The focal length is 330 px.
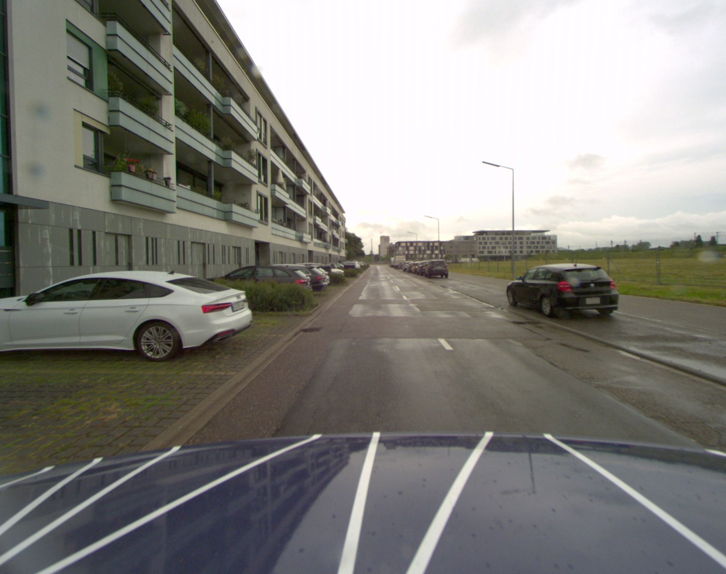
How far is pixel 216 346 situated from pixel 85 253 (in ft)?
32.0

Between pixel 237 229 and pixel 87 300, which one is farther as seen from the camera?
pixel 237 229

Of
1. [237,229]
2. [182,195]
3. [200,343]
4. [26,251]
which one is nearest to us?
[200,343]

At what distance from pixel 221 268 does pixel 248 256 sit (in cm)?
456

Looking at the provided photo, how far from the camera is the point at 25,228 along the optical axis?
388 inches

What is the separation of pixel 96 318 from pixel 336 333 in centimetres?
441

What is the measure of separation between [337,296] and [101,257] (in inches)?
363

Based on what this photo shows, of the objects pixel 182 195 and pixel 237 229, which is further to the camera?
pixel 237 229

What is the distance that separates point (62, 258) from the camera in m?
10.9

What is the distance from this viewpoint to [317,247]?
5547cm

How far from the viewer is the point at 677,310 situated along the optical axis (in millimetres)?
9578

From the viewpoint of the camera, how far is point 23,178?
9714 millimetres

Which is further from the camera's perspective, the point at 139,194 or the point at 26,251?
the point at 139,194

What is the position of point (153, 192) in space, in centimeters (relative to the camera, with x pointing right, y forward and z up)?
(-896, 1452, 407)

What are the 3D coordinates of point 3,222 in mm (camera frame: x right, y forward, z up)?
(-9880, 9549, 1806)

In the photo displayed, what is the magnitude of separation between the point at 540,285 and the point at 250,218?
21420 millimetres

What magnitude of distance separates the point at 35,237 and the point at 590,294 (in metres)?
15.4

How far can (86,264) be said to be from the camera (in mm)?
11800

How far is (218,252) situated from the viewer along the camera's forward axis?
21.3m

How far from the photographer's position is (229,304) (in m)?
5.93

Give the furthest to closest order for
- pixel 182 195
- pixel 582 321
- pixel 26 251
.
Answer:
1. pixel 182 195
2. pixel 26 251
3. pixel 582 321

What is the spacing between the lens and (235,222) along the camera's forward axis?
2259cm

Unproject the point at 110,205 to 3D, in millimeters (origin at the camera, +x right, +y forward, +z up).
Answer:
(-9404, 12732, 3076)
